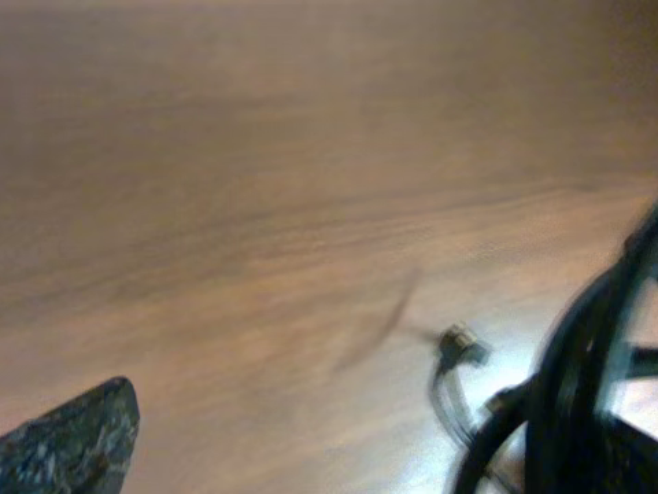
The camera is separated from the spot at (336, 76) by 47.3 centimeters.
From the lens, the spot at (158, 128) is about 41.3 centimeters away.
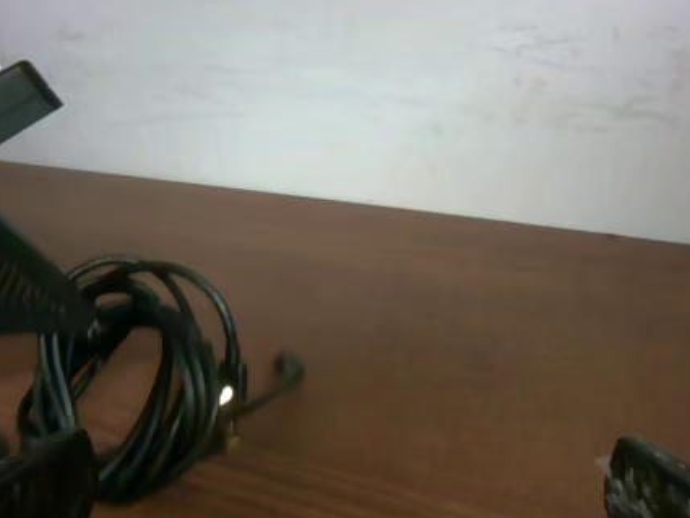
The camera is separated from the spot at (242, 169) by 67.0 centimeters.
From the lens, the spot at (460, 145) is about 58.5 centimeters away.
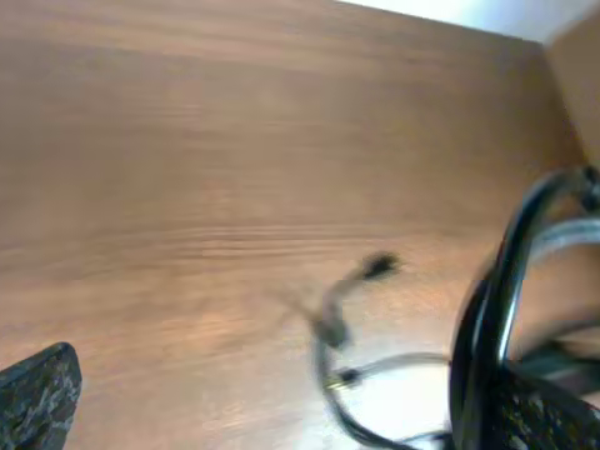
The camera is separated from the spot at (3, 329) by 35.2 centimeters.
From the lens, the spot at (436, 93) is about 71.5 centimeters away.
